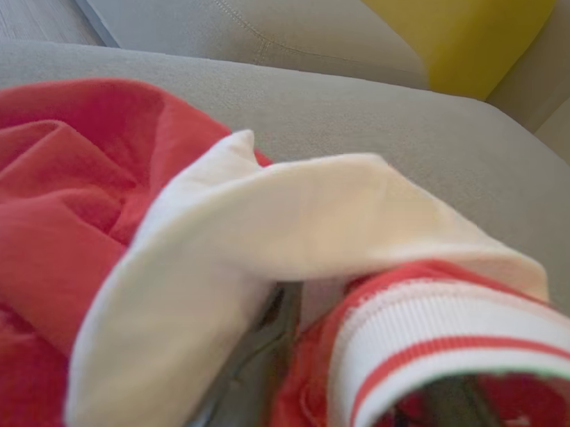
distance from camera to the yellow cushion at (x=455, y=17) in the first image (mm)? Roughly 675 millimeters.
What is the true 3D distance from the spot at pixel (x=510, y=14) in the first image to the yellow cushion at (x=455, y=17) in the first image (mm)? Close to 108 millimeters.
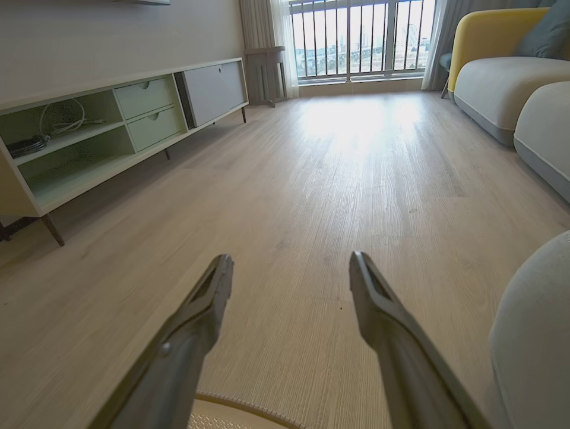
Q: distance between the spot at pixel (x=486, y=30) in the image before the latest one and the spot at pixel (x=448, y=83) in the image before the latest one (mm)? The distance is about 123 millimeters.
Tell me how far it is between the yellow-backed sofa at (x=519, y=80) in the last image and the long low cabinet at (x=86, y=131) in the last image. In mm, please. That's roughly 1947 millimeters.
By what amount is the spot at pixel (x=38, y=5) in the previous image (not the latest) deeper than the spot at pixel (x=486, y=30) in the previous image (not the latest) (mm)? The spot at pixel (x=38, y=5) in the previous image (not the latest) sits 343 millimeters further back.
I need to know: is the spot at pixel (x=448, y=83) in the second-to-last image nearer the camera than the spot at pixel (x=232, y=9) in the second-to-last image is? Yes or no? no
